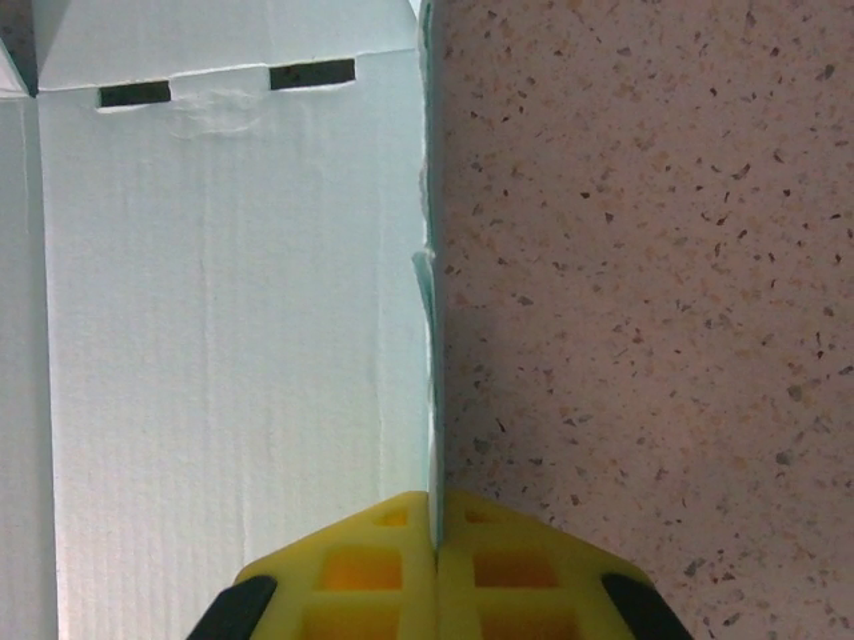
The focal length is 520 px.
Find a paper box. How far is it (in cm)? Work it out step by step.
Pixel: (242, 316)
Endpoints: (49, 320), (432, 310)
Size in pixels = √((432 - 49)² + (320 - 310)²) = 383 px
Real size ≈ 9.8 cm
Depth = focal length × real size / size in pixels = 520 × 9.8 / 383 = 13.3 cm
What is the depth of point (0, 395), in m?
0.134
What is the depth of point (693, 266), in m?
0.136
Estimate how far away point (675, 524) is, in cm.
13.4
